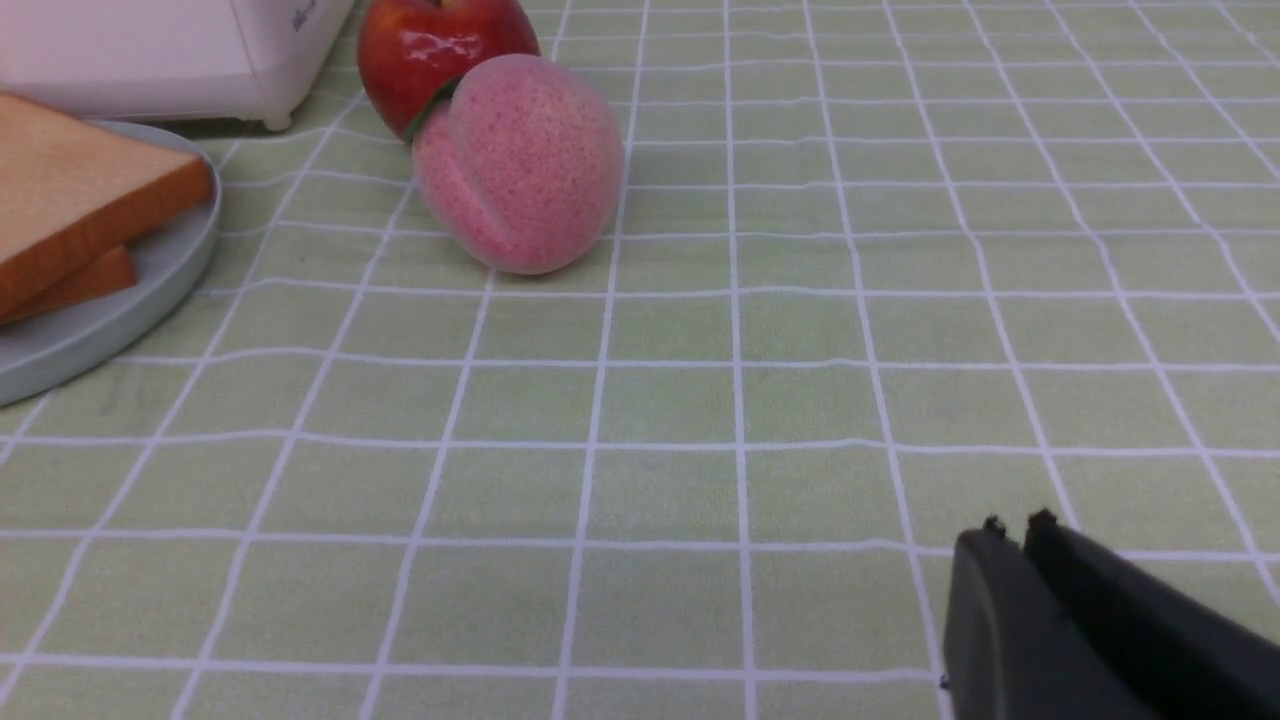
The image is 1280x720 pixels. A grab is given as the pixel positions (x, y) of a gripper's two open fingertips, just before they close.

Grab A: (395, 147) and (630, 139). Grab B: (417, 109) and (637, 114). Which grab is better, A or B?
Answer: A

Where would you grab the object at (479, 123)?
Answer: [[398, 141], [631, 146]]

